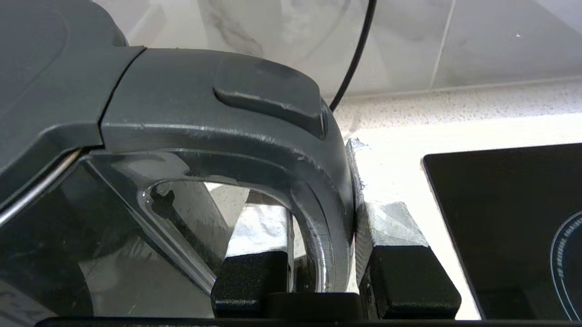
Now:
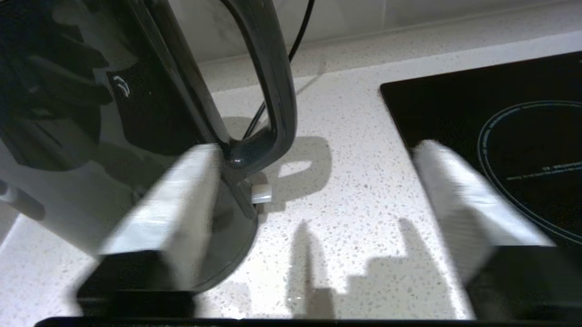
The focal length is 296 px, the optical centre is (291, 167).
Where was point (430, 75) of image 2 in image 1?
[483, 147]
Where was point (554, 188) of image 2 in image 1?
out of view
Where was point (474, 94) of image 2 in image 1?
[538, 180]
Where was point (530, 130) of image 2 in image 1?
out of view
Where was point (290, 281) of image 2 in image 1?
out of view
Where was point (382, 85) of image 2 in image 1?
[426, 156]
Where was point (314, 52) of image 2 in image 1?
[349, 108]
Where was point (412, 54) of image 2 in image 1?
[462, 118]
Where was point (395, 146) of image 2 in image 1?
[441, 243]
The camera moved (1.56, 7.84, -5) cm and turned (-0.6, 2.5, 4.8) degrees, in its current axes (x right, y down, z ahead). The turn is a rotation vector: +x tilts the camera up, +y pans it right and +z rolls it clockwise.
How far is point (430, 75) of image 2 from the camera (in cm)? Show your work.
Same point in image 1: (483, 147)
Lens distortion: small
With the camera's turn undone = (483, 147) rotated by (0.6, -2.5, -4.8) degrees = (463, 129)
Shift in y = 129 - 75 = 54 px
Pixels from centre = 129 - 167 = -38 px
Depth = (focal length · move down - pixels from centre · move ahead) / shift = (296 · 7.84 - (-38) · (-5)) / 54 = (2320.64 - 190) / 54 = 2130.64 / 54 = 39.5 cm
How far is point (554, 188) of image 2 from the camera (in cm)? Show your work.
Same point in image 1: out of view, so can't triangulate
Estimated depth ≈ 26.8 cm
